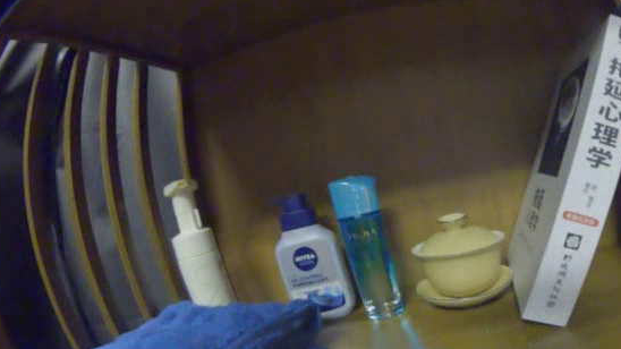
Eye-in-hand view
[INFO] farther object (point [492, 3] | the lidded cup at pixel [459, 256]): point [492, 3]
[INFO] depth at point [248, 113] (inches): 17.2
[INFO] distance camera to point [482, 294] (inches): 9.7
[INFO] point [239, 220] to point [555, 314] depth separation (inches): 10.2
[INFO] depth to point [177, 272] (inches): 14.2
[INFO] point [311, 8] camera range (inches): 15.5
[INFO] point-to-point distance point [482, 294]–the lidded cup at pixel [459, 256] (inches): 1.6
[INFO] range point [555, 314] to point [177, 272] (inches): 13.7
